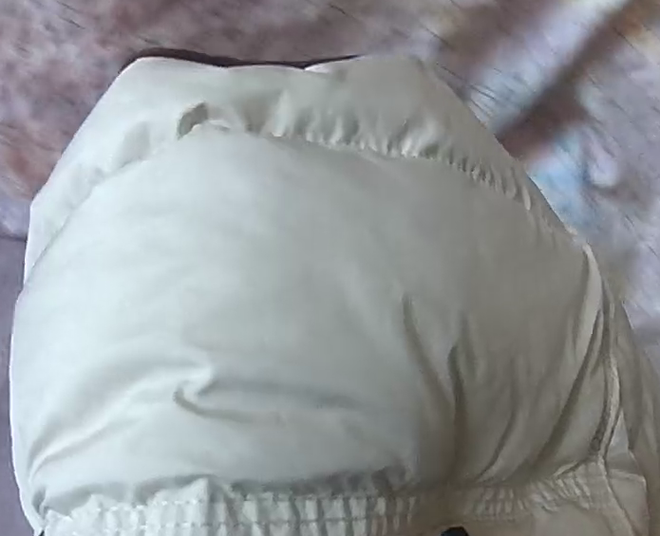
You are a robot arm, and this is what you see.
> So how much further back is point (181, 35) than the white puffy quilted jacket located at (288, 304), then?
The difference in camera distance, point (181, 35) minus the white puffy quilted jacket located at (288, 304), is 8.8 cm.
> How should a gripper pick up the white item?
Pinch a fold of the soft fabric gently and lift slowly so it doesn't snag or tear.
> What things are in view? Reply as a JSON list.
["white padded jacket", "pinkish patterned cloth"]
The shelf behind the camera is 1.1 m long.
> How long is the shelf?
The shelf is 1.1 m long.
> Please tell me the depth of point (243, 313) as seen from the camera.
The range from the camera to point (243, 313) is 10.1 cm.
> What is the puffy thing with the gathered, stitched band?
It looks like part of a padded jacket.
